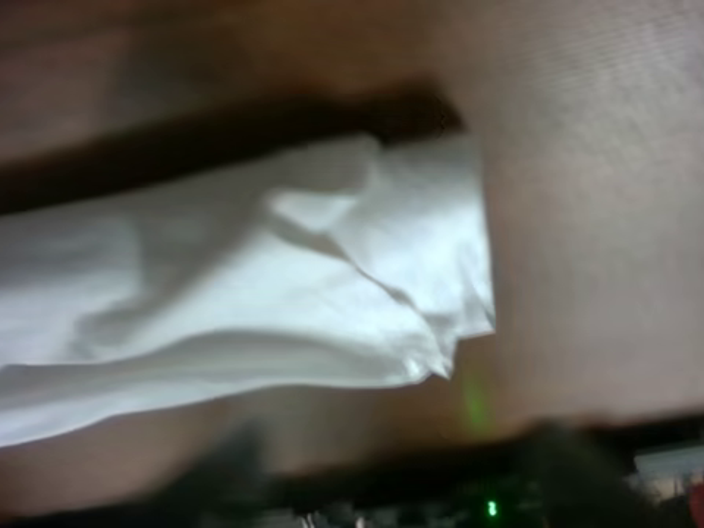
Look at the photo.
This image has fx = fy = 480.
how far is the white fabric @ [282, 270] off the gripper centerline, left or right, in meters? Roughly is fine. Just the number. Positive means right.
-0.03
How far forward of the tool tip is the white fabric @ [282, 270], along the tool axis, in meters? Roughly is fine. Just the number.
0.05
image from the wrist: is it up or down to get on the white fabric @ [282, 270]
up
